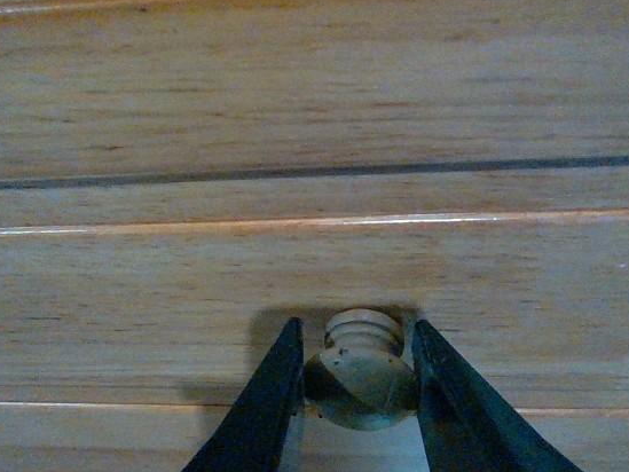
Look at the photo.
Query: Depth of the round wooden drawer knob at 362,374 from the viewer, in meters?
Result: Roughly 0.088 meters.
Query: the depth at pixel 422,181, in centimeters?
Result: Roughly 7.8 centimeters.
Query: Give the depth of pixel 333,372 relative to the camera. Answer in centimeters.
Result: Roughly 8.9 centimeters.
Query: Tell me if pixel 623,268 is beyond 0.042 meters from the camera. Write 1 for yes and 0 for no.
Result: 1
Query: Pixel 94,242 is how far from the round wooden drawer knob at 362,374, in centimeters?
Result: Roughly 6.0 centimeters.
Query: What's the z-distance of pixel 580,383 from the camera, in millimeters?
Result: Roughly 115 millimeters.
